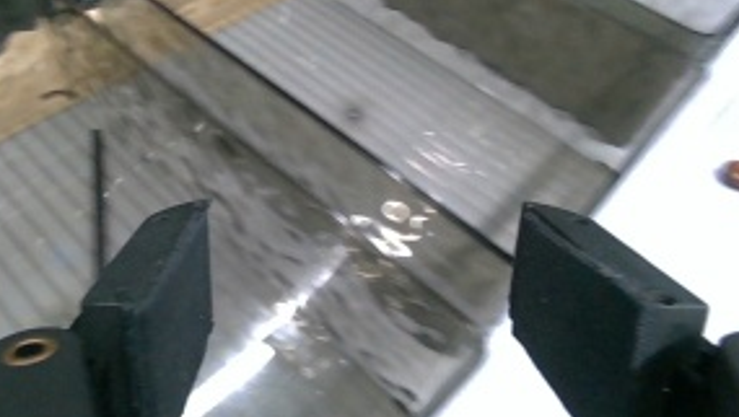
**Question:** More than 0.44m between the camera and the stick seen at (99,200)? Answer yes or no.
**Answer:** No.

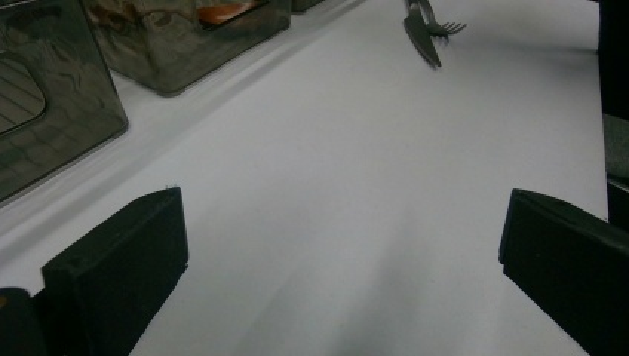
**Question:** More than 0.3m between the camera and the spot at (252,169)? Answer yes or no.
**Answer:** No.

